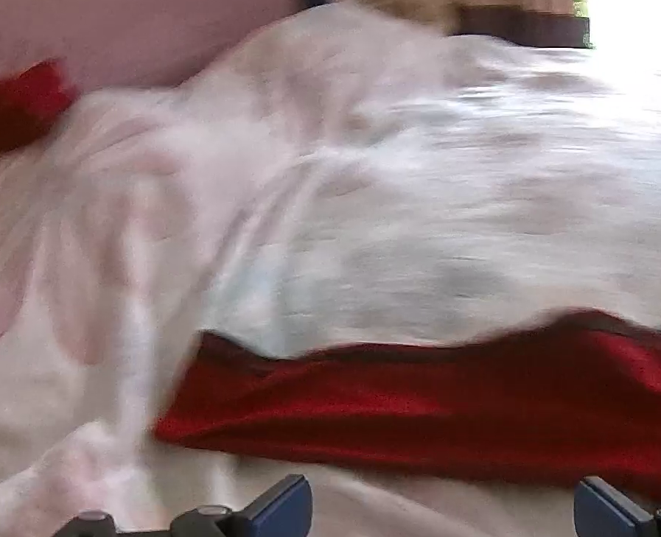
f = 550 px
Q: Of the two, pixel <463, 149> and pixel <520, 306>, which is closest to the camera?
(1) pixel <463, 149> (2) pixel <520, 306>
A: (2) pixel <520, 306>
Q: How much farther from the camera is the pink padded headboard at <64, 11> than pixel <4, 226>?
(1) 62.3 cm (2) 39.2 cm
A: (2) 39.2 cm
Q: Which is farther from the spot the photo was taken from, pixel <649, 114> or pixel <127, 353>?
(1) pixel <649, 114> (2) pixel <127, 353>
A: (1) pixel <649, 114>
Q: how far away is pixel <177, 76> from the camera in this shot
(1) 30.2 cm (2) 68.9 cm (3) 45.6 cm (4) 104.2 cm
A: (4) 104.2 cm
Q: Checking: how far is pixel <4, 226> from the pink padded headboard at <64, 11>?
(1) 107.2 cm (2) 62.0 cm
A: (2) 62.0 cm
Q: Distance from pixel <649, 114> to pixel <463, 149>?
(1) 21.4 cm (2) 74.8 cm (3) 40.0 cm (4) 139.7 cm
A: (3) 40.0 cm
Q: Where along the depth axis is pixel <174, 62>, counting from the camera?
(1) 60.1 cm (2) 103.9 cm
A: (2) 103.9 cm
